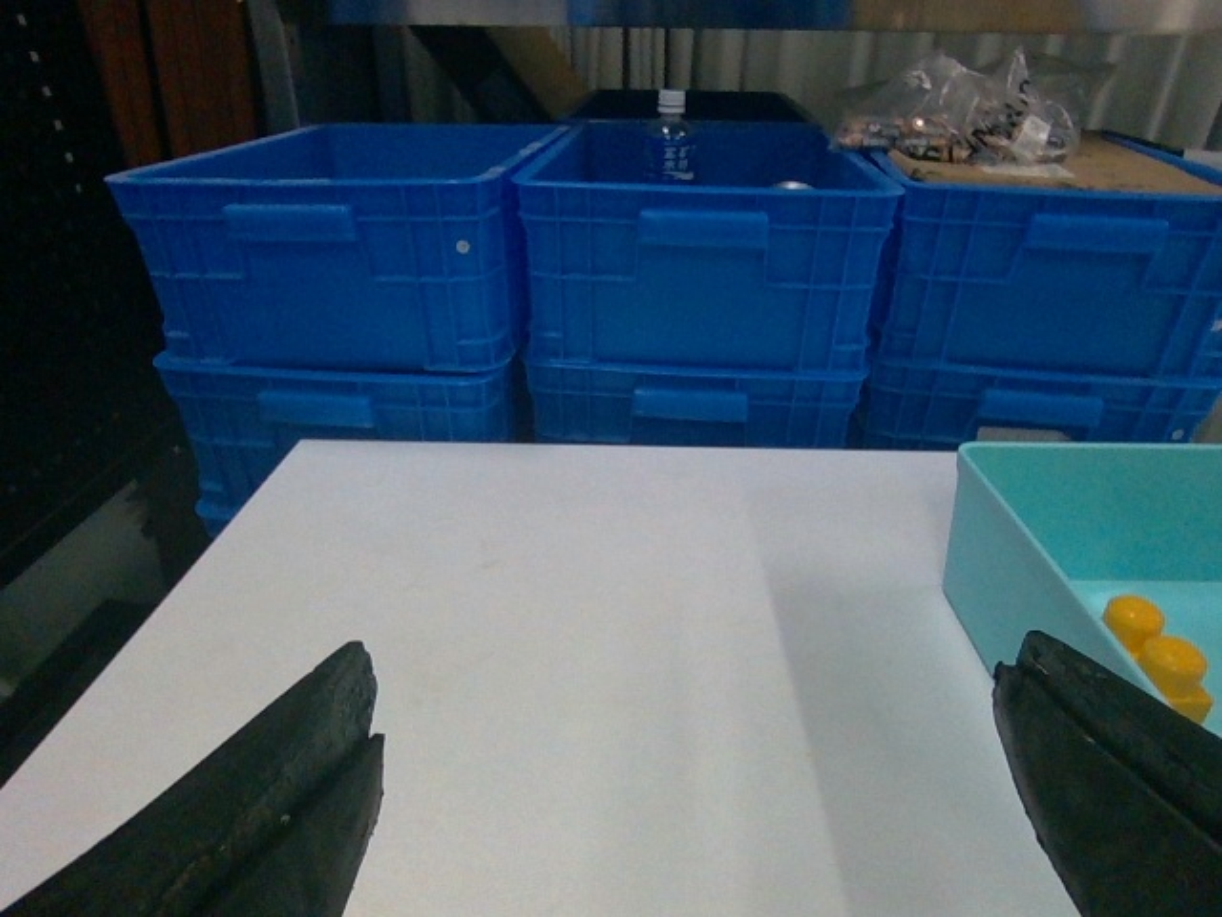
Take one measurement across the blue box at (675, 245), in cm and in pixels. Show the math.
Real span ≈ 28.8 cm
Endpoints: (528, 242), (879, 250)
Span in the image = √((879 - 528)² + (250 - 242)²) = 351 px
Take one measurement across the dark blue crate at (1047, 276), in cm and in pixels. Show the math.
Real span ≈ 15.5 cm
Endpoints: (1040, 368), (1054, 189)
Span in the image = √((1054 - 1040)² + (368 - 189)²) = 180 px
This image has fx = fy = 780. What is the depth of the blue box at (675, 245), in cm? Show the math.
Depth = focal length · real span / span in the image = 780 · 28.8 / 351 = 64.0 cm
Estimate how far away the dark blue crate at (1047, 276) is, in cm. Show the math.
Depth = focal length · real span / span in the image = 780 · 15.5 / 180 = 67.2 cm
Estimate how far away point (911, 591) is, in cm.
49.6
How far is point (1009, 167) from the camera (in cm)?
78.4
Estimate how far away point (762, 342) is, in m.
0.670
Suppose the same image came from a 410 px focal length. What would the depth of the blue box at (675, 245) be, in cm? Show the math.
Depth = focal length · real span / span in the image = 410 · 28.8 / 351 = 33.6 cm
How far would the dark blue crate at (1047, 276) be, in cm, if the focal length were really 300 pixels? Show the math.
Depth = focal length · real span / span in the image = 300 · 15.5 / 180 = 25.8 cm
